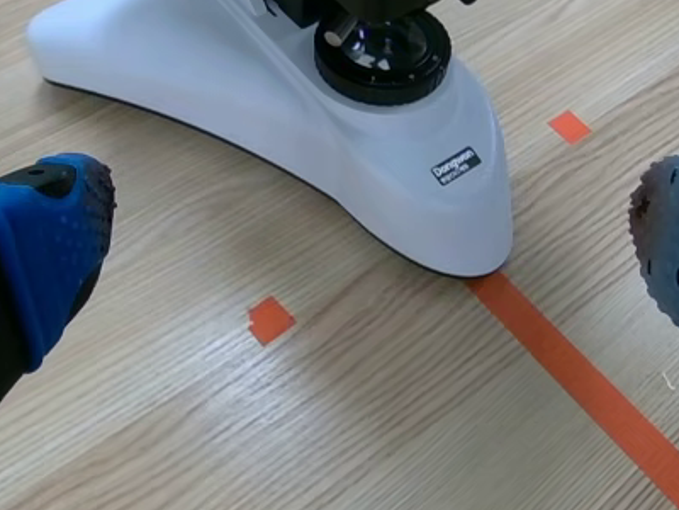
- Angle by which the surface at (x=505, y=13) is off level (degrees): 0 deg
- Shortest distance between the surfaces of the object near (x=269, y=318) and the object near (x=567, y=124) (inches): 7.8 in
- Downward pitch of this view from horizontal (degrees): 59 deg
